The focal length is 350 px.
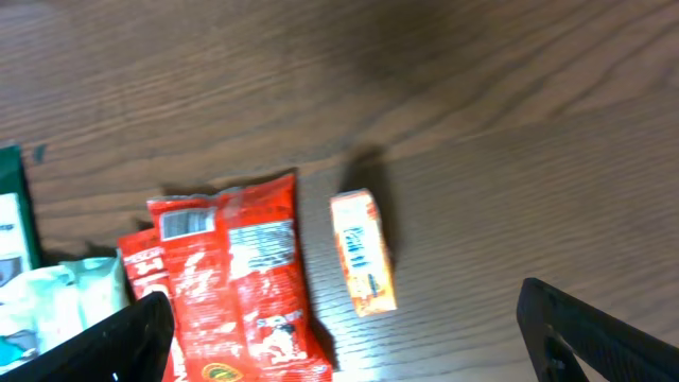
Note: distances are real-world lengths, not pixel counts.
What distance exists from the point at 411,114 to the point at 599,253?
0.166m

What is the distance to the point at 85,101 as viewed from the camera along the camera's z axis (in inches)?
10.94

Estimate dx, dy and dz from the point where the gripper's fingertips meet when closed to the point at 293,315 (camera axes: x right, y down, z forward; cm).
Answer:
(-2.9, 5.2, 14.2)

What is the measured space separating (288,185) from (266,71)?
0.291 feet

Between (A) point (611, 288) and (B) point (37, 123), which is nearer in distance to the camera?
(A) point (611, 288)

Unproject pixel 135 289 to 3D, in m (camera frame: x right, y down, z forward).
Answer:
(-0.152, 0.075, 0.258)

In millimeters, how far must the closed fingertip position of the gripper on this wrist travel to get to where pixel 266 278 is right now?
150

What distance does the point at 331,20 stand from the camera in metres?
0.256

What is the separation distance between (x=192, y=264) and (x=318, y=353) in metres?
0.110

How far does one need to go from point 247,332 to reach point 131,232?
12.9cm

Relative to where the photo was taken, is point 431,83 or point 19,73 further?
point 19,73

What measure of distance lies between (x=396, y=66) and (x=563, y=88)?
119mm

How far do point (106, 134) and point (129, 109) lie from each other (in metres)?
0.028

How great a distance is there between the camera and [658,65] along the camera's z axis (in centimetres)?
23.4

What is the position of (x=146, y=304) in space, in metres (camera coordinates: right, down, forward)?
(-0.047, 0.029, 0.085)

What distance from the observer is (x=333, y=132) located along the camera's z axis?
0.845 ft

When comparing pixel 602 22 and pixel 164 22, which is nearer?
pixel 602 22

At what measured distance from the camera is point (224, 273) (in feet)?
0.777

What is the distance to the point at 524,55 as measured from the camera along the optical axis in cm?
24.3

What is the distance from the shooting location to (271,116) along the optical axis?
26.2 centimetres

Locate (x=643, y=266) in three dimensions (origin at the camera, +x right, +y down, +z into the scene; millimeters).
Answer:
(214, 54, 238)

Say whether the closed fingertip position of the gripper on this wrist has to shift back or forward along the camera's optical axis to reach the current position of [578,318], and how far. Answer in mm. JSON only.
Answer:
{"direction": "back", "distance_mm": 23}

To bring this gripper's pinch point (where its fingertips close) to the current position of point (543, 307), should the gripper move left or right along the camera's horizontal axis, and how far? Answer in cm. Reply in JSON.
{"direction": "right", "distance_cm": 5.1}

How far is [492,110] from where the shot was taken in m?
0.246

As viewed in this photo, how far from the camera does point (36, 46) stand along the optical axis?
281 mm
